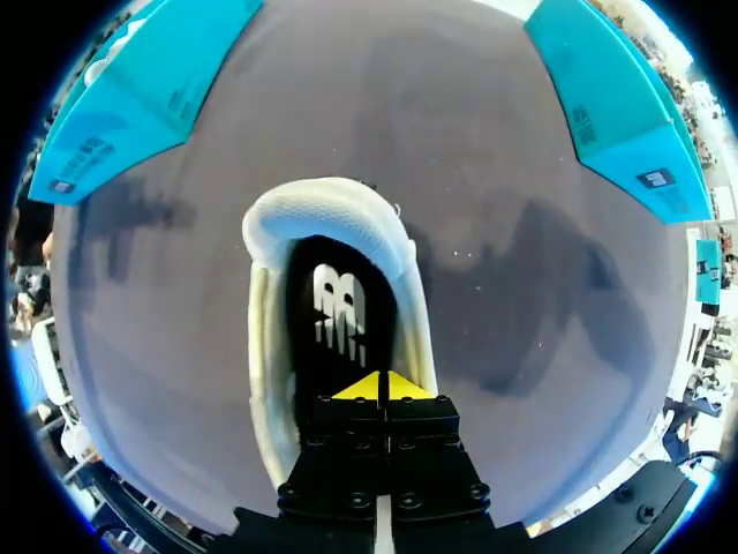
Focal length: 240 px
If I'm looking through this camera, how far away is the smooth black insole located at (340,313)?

Roughly 13.1 centimetres from the viewpoint.

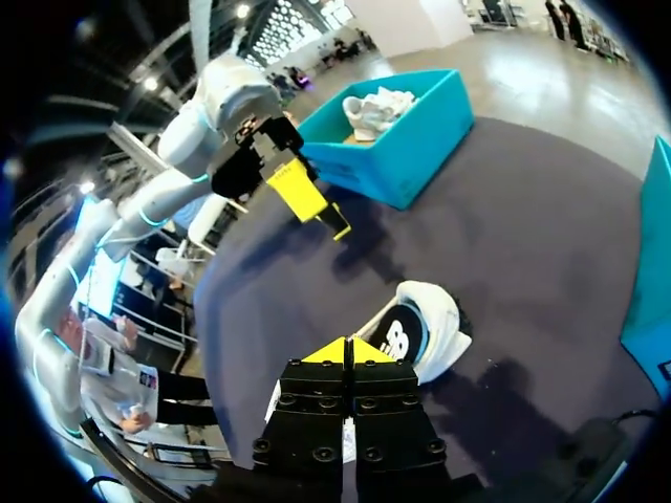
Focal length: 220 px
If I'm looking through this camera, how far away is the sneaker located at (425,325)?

Roughly 17.3 centimetres from the viewpoint.

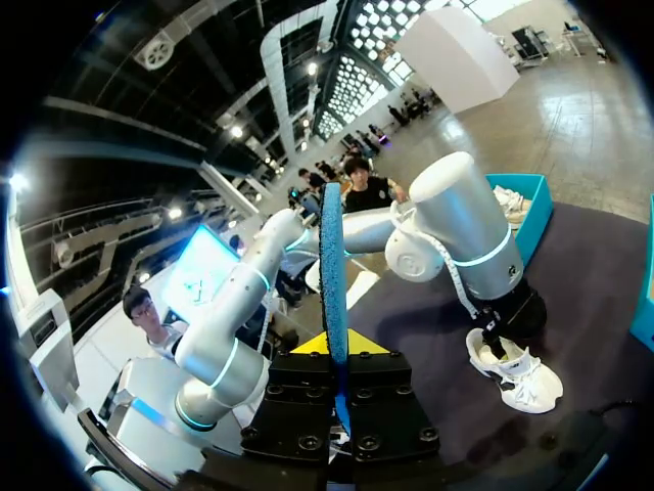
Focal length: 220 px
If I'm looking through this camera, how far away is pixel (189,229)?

Roughly 615.7 centimetres from the viewpoint.

